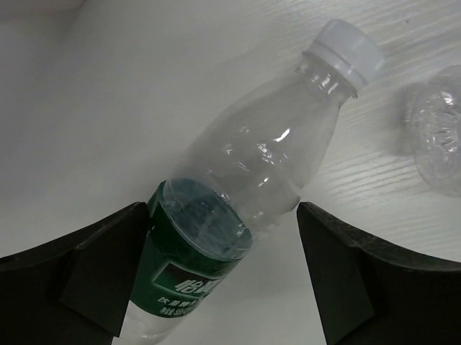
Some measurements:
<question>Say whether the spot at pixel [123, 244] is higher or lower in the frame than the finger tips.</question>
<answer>lower</answer>
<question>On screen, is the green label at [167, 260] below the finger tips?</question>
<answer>yes</answer>
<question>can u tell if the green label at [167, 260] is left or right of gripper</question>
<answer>left</answer>
